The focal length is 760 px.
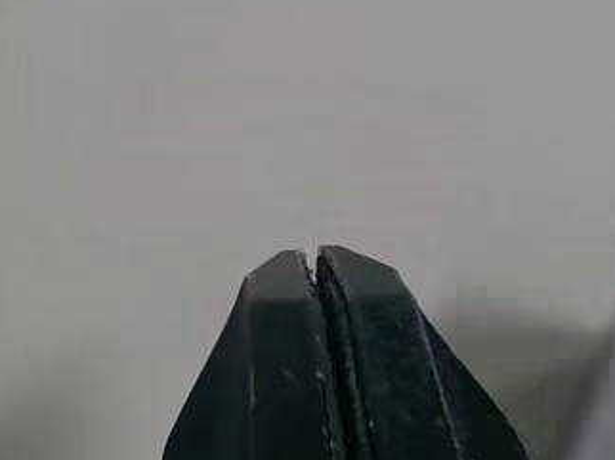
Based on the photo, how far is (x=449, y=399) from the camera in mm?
68

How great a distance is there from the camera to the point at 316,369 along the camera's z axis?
0.069 meters

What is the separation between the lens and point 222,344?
7.4 cm

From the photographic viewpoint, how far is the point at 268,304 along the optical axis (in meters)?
0.078

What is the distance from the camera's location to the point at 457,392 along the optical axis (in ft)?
0.225

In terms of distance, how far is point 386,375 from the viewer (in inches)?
2.68
